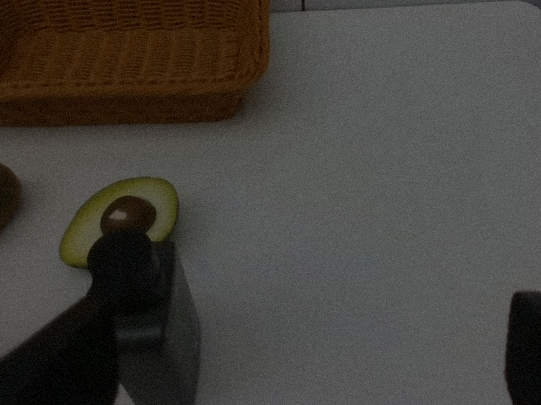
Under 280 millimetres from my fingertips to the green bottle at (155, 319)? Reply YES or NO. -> YES
